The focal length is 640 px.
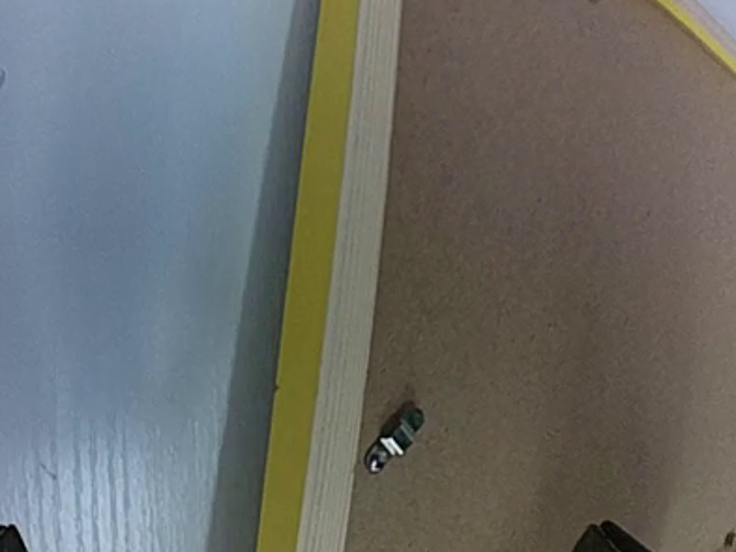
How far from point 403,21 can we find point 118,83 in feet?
0.295

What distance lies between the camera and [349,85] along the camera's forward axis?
6.66 inches

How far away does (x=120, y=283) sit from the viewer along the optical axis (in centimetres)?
15.2

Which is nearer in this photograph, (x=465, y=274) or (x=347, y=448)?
(x=347, y=448)

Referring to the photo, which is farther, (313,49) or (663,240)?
(663,240)

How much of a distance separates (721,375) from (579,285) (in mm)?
186

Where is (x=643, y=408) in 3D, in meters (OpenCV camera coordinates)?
(0.134, 0.065, 0.288)

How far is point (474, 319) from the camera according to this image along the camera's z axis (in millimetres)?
204

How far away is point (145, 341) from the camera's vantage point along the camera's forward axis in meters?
0.157

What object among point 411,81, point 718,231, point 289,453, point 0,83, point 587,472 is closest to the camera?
point 0,83

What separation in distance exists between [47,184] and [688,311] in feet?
1.004

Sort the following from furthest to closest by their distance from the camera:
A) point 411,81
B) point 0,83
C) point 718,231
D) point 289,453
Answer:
point 718,231 > point 411,81 > point 289,453 > point 0,83

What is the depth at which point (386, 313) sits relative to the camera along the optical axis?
0.182 meters

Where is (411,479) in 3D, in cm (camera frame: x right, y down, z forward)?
(1.4, 6.2, 19.0)

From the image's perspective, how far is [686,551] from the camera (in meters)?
0.345

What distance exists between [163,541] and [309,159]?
0.377 ft

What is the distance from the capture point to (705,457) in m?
0.345

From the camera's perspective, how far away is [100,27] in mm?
143

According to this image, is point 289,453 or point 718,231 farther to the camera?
point 718,231

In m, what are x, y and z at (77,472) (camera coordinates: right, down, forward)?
(-0.074, 0.052, 0.148)

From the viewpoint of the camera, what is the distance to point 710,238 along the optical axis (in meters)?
0.329

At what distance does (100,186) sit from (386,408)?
0.100 metres

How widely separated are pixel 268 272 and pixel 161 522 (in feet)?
0.253
